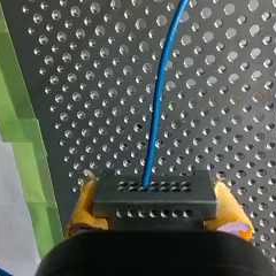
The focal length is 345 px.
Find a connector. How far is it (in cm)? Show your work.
Location: (154, 192)
Edge pixels: (93, 200), (215, 200)
Apparent span = 215 − 93 = 122 px
True span ≈ 4.0 cm
Distance = focal length × true span ÷ apparent span = 345 × 4.0 ÷ 122 = 11.3 cm
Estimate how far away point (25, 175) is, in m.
0.42
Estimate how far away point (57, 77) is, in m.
0.36
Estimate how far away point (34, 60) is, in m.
0.35
